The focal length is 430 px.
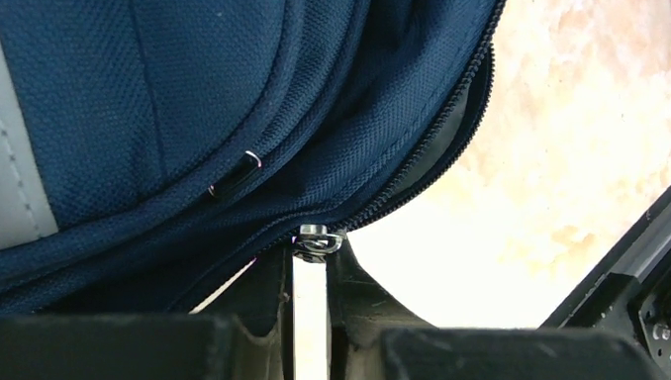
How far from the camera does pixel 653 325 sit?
363 mm

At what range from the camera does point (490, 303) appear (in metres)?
0.277

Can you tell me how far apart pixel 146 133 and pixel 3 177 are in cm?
3.1

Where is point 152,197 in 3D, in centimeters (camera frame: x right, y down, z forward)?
(-4.6, 0.2, 10.4)

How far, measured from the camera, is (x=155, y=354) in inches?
1.24

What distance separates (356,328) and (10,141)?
0.270 ft

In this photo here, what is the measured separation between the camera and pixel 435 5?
0.127 meters

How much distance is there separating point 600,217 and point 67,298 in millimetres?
349

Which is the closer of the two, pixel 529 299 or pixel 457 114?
pixel 457 114

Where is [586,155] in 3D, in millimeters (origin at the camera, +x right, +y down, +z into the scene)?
(179, -25, 314)

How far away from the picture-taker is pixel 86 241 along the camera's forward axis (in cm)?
9.8

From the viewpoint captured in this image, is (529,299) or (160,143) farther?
(529,299)

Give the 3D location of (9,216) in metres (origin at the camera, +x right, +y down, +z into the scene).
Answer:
(-0.073, 0.006, 0.091)

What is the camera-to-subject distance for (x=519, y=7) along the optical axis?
0.267 m

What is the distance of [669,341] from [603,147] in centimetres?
18.6

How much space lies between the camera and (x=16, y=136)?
87 millimetres

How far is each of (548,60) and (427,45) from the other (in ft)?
0.659

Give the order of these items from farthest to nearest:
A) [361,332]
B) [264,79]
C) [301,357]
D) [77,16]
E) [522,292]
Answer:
[522,292], [301,357], [264,79], [77,16], [361,332]

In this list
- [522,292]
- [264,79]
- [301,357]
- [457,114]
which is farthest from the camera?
[522,292]

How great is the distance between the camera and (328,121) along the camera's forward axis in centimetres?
12.7

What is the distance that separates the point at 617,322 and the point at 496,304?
13.6cm

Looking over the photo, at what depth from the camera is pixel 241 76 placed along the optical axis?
0.108 metres

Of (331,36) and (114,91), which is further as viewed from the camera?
(331,36)
